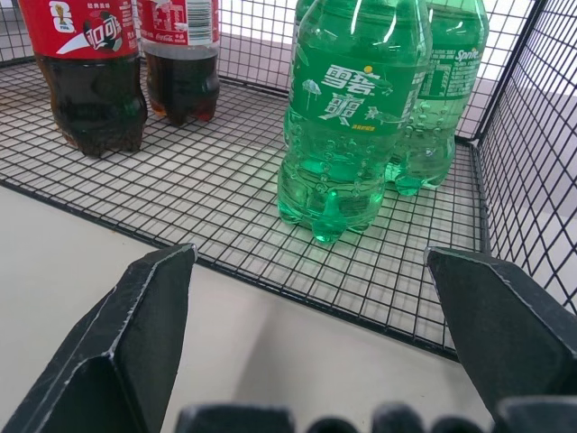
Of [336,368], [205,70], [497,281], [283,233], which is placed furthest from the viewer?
[205,70]

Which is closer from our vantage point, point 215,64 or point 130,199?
point 130,199

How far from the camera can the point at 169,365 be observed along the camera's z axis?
7.9 centimetres

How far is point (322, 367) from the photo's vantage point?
14.0 centimetres

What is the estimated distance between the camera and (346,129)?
0.17 meters

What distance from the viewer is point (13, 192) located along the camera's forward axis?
0.21m

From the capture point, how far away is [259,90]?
0.40 m

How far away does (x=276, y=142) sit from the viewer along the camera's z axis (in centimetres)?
31.0

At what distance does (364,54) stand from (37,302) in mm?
175

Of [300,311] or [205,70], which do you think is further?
[205,70]

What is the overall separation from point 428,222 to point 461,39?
0.370 feet

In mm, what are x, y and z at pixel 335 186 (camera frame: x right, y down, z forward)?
(26, -16, 188)

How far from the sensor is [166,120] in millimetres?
318

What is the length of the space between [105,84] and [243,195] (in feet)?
0.37

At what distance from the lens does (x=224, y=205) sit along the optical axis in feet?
0.73

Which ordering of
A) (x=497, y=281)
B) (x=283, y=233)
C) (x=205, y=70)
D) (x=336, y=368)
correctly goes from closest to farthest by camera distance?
1. (x=497, y=281)
2. (x=336, y=368)
3. (x=283, y=233)
4. (x=205, y=70)

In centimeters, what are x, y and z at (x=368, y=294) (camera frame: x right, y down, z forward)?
(4.1, 3.8, 17.6)

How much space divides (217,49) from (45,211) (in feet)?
0.62

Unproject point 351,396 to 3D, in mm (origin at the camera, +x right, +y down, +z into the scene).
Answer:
(24, 67, 132)

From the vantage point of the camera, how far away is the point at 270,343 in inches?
5.78

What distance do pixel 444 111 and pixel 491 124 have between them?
0.397 ft

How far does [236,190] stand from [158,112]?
5.38 inches
